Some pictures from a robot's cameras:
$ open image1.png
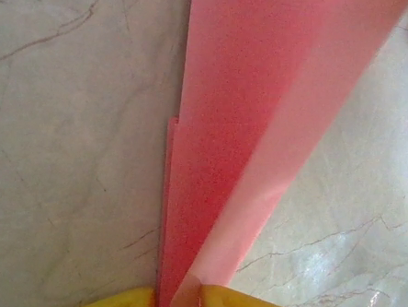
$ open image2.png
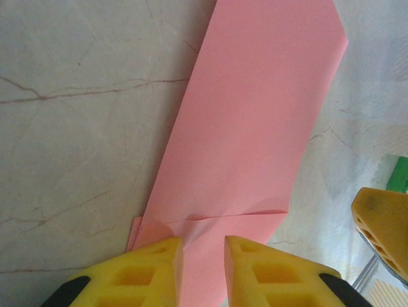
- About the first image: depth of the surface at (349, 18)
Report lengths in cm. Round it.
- 13 cm.
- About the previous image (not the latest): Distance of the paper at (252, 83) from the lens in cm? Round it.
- 9 cm.
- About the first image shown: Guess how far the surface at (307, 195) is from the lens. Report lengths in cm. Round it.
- 13 cm.
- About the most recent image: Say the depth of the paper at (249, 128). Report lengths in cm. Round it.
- 11 cm.
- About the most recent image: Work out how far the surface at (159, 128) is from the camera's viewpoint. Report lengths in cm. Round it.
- 8 cm.
